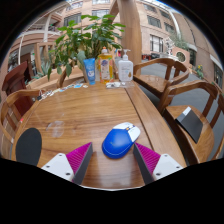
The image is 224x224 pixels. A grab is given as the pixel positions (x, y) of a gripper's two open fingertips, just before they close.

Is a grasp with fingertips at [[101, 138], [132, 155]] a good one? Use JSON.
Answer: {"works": true}

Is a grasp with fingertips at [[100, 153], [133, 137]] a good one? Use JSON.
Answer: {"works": false, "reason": "slips"}

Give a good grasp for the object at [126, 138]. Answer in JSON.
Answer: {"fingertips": [[104, 137], [139, 143]]}

